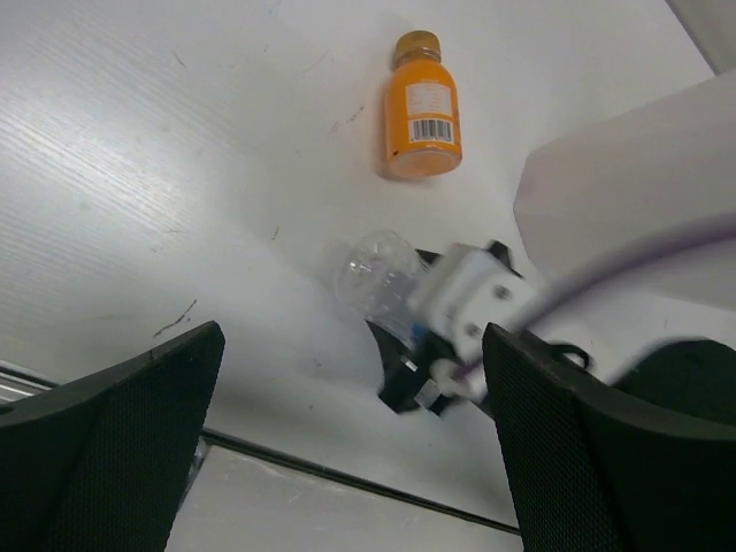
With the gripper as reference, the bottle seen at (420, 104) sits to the right.
